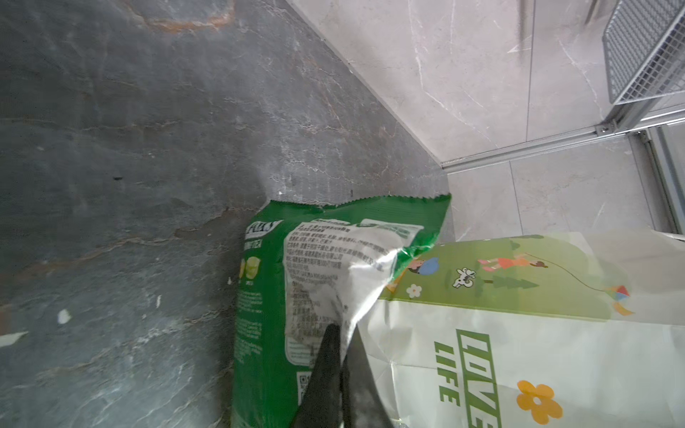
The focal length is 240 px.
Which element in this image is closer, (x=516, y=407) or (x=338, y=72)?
(x=516, y=407)

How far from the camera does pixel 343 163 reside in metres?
0.292

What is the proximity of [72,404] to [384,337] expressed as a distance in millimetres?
200

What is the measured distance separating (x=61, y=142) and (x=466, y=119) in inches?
25.10

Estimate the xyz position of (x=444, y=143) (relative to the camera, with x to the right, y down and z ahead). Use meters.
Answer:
(0.289, -0.156, 0.681)

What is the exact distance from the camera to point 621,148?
61.5cm

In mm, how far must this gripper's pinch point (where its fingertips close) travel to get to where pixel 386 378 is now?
165

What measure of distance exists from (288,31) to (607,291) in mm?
332

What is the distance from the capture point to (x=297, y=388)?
0.099m

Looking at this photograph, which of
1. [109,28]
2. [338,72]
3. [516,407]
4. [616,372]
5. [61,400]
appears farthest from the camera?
[338,72]

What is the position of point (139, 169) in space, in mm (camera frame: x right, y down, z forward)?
(-109, -16, 129)

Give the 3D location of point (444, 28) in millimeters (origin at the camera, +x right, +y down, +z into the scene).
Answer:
(142, -225, 331)

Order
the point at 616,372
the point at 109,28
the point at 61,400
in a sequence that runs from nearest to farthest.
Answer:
the point at 61,400 → the point at 109,28 → the point at 616,372

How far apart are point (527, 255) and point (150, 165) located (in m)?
0.291

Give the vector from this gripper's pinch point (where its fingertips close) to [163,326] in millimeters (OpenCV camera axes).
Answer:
(-94, 11, 34)

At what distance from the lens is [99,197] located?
115 mm

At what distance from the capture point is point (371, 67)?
0.389 meters

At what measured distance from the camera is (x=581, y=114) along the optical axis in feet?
1.874

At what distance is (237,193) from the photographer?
17.4 centimetres

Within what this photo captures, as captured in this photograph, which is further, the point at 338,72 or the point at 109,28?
the point at 338,72

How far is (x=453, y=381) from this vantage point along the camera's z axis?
7.56 inches

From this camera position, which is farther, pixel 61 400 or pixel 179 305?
pixel 179 305

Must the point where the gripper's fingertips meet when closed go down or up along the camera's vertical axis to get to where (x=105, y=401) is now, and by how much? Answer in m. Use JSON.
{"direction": "down", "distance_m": 0.033}

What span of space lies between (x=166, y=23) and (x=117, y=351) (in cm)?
17.5

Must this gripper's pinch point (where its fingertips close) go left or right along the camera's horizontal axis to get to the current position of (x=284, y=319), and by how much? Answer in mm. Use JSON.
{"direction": "left", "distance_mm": 25}

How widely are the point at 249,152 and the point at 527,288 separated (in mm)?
235

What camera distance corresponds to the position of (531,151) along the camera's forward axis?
2.324ft
